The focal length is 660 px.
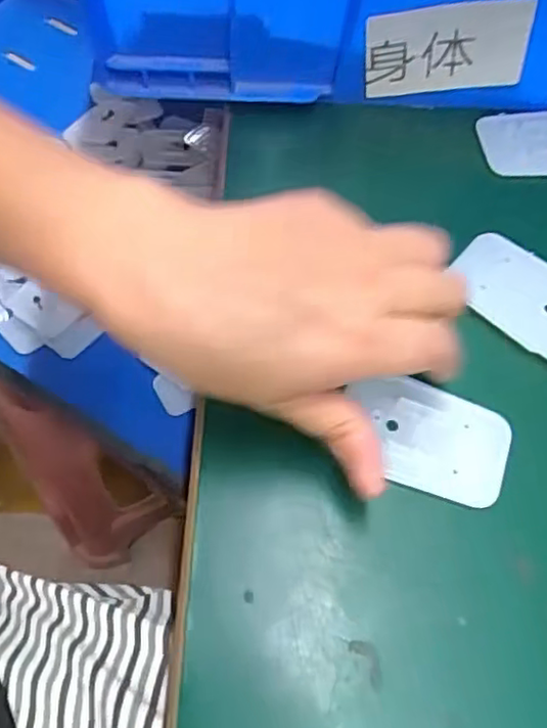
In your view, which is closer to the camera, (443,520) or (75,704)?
(443,520)

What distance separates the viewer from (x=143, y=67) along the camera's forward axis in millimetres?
339

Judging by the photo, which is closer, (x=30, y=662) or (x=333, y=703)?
(x=333, y=703)

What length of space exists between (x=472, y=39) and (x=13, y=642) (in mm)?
384

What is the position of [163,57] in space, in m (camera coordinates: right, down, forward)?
(-0.057, -0.159, 0.339)

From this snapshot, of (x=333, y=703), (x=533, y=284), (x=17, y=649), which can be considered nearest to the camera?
(x=333, y=703)

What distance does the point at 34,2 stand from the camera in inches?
31.51

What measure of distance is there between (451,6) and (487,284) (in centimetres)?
13.6

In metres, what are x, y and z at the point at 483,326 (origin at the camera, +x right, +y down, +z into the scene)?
(0.093, -0.017, 0.295)

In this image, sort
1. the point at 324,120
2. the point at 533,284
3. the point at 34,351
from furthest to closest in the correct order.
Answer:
the point at 34,351, the point at 324,120, the point at 533,284

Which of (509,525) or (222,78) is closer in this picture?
(509,525)

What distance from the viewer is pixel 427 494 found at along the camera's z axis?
262 millimetres

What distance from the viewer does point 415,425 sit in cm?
27.3

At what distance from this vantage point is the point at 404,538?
253 mm

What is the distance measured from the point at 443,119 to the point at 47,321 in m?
0.389

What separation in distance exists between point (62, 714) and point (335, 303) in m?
0.231

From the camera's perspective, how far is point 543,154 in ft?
1.136

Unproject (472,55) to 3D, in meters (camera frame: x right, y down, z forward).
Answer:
(0.103, -0.159, 0.336)

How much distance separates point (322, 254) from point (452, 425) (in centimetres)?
10.1

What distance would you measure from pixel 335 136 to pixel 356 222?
185mm

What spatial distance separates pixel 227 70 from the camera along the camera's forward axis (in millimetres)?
338

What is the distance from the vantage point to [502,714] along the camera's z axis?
0.748 ft

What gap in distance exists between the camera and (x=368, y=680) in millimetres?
232
